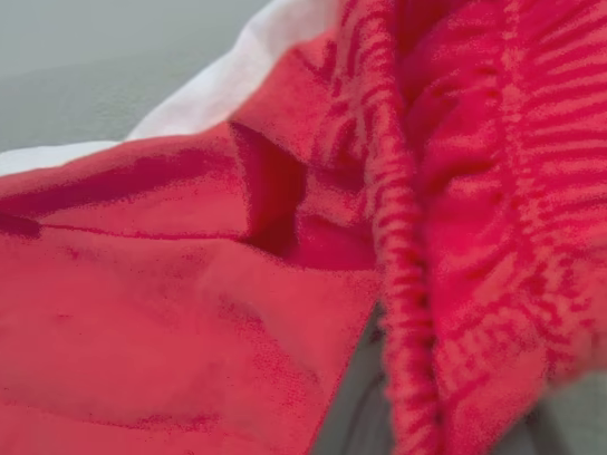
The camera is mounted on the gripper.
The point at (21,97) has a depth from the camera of 44 centimetres.
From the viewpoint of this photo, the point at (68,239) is 21 centimetres away.
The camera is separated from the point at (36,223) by 23 centimetres.
